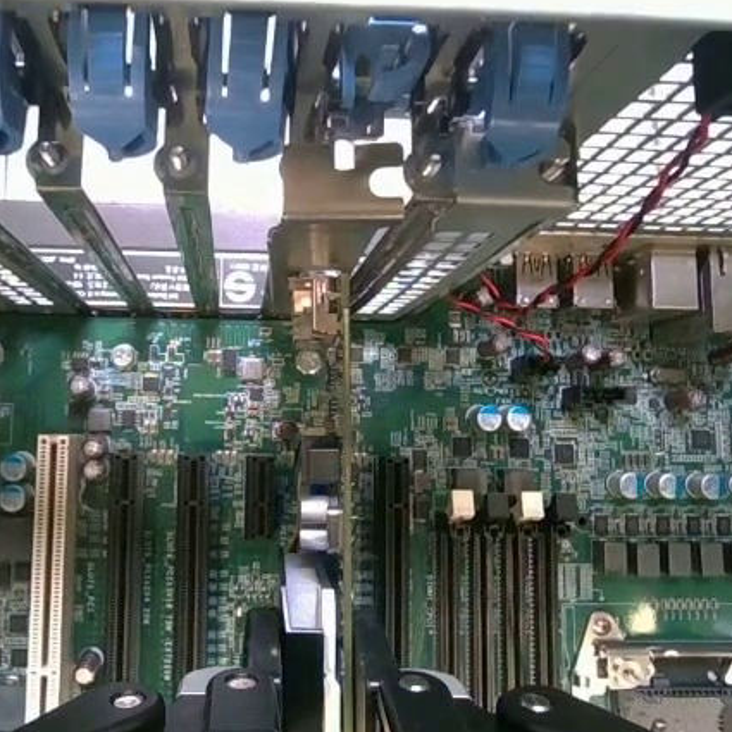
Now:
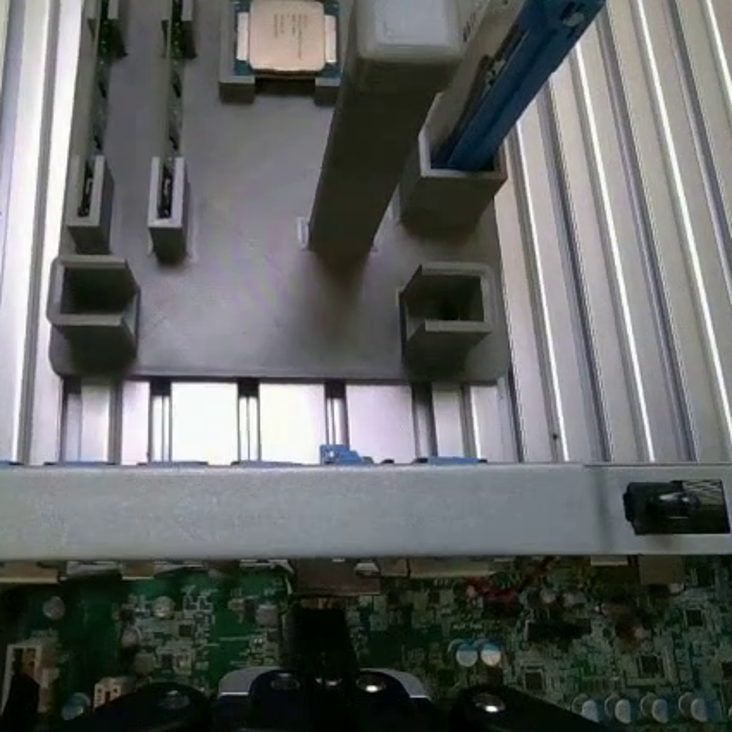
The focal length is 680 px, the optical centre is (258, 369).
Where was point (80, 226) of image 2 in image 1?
out of view
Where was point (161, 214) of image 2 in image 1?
out of view
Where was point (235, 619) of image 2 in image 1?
[211, 373]
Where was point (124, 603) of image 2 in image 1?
[77, 351]
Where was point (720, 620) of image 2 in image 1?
out of view
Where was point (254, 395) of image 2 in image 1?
hidden
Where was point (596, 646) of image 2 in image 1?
[641, 418]
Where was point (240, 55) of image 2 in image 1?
out of view
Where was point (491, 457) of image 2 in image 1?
hidden
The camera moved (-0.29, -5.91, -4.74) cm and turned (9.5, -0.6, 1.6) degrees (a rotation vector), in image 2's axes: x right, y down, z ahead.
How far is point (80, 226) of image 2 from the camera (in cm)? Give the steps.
In image 1: out of view, so can't triangulate
Depth ~ 29.5 cm
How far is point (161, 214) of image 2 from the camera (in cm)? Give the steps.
In image 1: out of view, so can't triangulate
Depth ~ 29.7 cm
